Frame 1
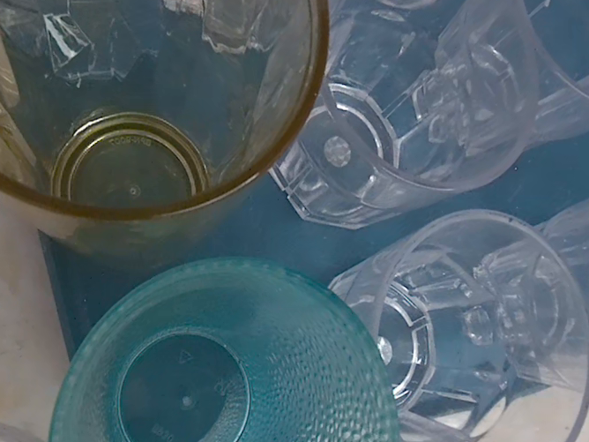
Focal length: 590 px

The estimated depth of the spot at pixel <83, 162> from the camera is 23.9 cm.
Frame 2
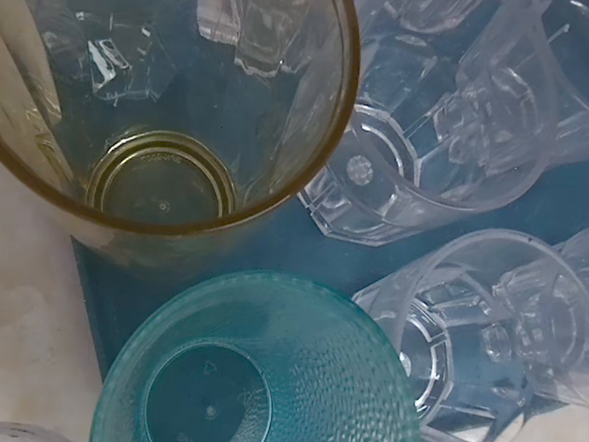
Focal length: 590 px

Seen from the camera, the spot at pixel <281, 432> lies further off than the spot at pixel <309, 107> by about 8.4 cm.
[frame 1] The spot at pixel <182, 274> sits 13.1 cm from the camera.
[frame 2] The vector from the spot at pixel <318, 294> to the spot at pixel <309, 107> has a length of 4.3 cm.
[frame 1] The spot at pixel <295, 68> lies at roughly 13.1 cm from the camera.
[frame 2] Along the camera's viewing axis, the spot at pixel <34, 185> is 11.1 cm out.
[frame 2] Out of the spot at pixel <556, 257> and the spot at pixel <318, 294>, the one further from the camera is the spot at pixel <556, 257>.
